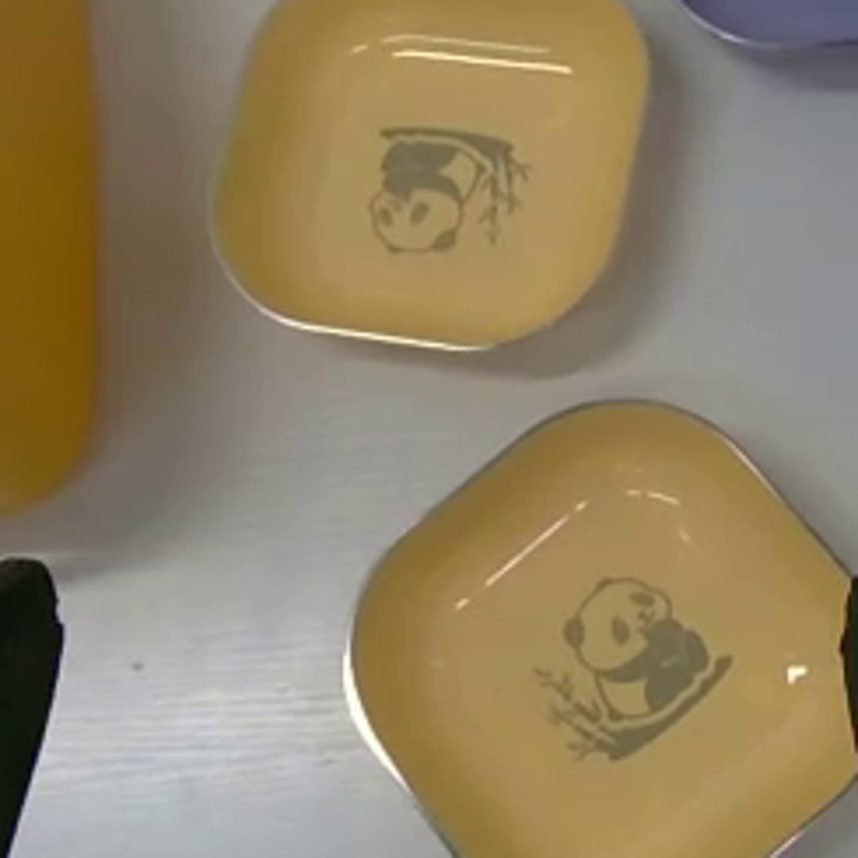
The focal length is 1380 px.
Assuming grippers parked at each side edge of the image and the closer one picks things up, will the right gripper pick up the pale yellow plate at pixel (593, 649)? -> yes
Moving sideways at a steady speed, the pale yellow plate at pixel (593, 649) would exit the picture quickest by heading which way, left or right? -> right
